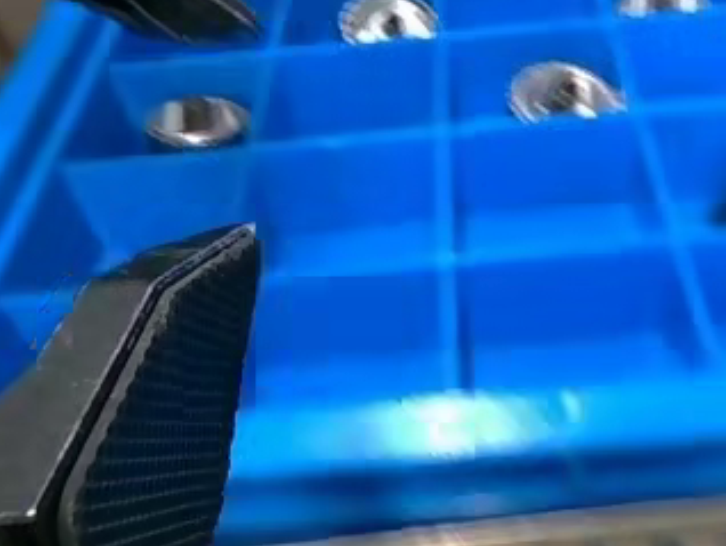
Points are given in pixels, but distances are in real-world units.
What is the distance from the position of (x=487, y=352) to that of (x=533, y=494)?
65 millimetres

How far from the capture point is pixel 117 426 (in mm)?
68

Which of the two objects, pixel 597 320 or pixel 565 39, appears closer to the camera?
pixel 597 320

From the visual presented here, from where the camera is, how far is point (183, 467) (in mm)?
80

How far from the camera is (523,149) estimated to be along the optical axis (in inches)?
9.76

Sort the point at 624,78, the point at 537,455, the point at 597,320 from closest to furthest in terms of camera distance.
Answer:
the point at 537,455 < the point at 597,320 < the point at 624,78

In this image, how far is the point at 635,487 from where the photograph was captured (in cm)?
16.2

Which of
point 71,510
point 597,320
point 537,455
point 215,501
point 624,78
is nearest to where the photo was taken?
point 71,510

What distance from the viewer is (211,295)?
0.289 feet

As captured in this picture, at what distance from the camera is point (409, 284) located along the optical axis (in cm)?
21.8

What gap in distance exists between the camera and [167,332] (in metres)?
0.078

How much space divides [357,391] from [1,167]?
11.3 centimetres

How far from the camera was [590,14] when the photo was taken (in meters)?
0.305

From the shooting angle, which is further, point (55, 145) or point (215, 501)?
point (55, 145)

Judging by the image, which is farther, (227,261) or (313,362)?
(313,362)

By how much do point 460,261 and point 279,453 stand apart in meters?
0.070

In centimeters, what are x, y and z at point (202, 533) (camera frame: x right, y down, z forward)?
(-1.4, 2.3, 8.4)

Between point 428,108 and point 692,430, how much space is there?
16.6 cm

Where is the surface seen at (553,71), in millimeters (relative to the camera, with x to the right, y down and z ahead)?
(59, -61, 267)

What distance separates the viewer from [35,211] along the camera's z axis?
0.251m

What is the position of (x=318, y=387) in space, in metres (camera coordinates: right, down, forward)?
(-0.010, 0.027, 0.223)

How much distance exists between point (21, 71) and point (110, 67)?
0.099ft

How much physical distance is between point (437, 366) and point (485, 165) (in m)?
0.062
